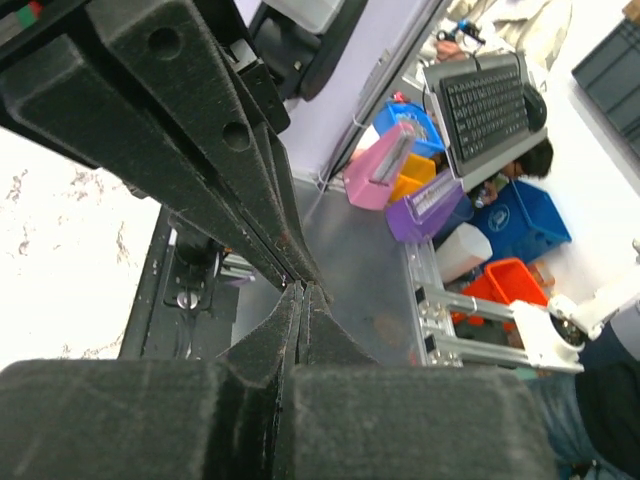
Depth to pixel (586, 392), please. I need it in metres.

0.893 metres

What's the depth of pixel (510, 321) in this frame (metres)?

0.909 metres

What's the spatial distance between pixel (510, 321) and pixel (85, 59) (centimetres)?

98.3 centimetres

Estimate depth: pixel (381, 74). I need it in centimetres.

70.7 centimetres

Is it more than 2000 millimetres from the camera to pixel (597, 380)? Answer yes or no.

no

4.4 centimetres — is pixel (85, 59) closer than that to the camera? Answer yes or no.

no

